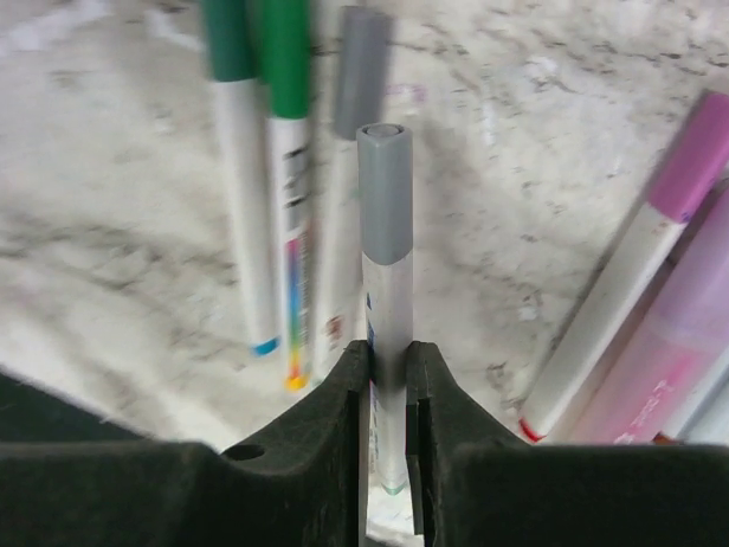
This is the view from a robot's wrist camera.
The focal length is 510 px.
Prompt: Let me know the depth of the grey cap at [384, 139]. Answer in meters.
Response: 0.106 m.

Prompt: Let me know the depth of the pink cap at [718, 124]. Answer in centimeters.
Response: 12.1 cm.

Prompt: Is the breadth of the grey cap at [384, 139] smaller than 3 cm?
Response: Yes.

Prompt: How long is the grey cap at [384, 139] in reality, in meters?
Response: 0.031 m.

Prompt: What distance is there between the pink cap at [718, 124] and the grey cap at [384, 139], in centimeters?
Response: 8.0 cm.

